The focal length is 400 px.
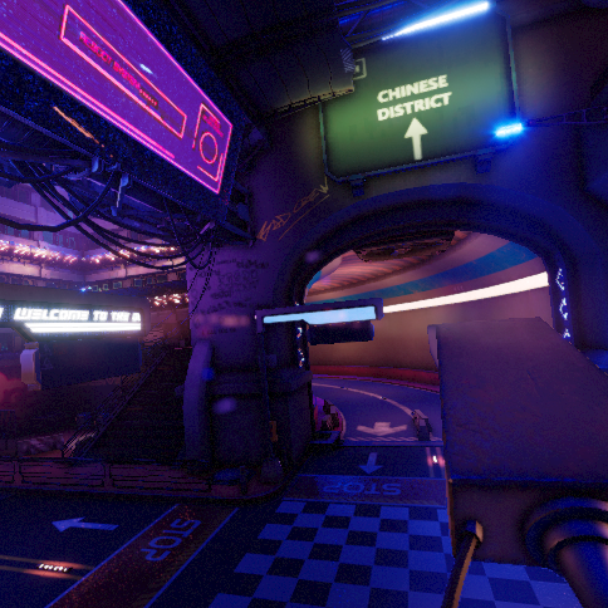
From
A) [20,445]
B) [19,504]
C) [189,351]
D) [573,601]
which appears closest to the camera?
[573,601]

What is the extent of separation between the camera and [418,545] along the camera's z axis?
451 inches

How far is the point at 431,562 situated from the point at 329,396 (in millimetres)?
27918

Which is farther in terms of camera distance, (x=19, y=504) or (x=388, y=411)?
(x=388, y=411)

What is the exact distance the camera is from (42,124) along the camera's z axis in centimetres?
786

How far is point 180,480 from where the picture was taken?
17.3 m

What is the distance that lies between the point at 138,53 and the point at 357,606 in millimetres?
14222

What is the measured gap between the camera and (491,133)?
16.8 m

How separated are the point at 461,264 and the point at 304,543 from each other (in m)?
25.2

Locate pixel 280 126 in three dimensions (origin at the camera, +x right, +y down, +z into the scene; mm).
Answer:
(-1194, -8478, 19665)

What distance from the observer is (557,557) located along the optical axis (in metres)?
0.69

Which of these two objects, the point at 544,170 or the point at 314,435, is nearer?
the point at 544,170

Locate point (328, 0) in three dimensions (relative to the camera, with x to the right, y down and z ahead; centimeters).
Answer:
(65, -872, 1209)

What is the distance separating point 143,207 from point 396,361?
3673 centimetres

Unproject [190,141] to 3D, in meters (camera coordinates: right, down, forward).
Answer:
(-3.66, -5.14, 12.78)

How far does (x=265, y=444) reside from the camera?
18.6 meters

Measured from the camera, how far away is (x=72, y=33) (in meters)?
8.15

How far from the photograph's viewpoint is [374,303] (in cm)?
1610

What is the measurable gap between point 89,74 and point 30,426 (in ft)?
102

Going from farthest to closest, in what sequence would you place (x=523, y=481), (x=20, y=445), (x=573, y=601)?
(x=20, y=445) > (x=573, y=601) > (x=523, y=481)

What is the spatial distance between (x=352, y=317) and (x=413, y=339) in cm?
2907

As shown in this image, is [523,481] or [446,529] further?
[446,529]

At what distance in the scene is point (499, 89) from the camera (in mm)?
16833
